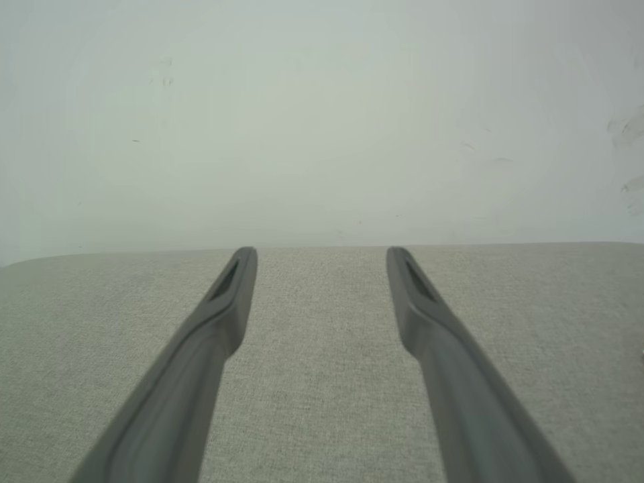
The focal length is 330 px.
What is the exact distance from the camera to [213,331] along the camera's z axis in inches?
2.91

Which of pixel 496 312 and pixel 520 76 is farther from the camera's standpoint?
pixel 520 76

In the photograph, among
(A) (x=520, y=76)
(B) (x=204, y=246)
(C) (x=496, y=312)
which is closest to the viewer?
(C) (x=496, y=312)

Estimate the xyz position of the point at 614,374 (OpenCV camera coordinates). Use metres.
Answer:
(0.208, 0.095, 0.226)

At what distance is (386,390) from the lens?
0.235 m

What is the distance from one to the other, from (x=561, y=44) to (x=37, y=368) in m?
0.728

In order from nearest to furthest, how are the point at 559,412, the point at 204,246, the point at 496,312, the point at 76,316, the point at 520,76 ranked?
the point at 559,412 < the point at 496,312 < the point at 76,316 < the point at 520,76 < the point at 204,246

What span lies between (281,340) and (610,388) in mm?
245

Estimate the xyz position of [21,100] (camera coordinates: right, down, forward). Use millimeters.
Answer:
(-608, -285, 624)

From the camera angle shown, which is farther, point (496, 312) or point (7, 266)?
point (7, 266)

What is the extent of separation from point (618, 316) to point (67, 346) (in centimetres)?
51.4

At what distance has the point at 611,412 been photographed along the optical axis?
0.203m

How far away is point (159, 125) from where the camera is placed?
595mm

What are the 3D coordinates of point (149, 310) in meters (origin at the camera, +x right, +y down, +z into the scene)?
(-0.192, 0.077, 0.359)

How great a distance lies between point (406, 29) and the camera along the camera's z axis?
1.518 feet

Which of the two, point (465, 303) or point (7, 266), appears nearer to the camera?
point (465, 303)

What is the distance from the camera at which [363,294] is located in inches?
13.44

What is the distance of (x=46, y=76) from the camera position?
23.31 inches

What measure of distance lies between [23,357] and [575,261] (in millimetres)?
590

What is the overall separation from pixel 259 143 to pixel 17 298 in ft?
1.389

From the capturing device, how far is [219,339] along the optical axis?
0.075 m

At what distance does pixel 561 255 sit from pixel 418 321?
1.279 ft

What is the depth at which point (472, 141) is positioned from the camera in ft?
1.682
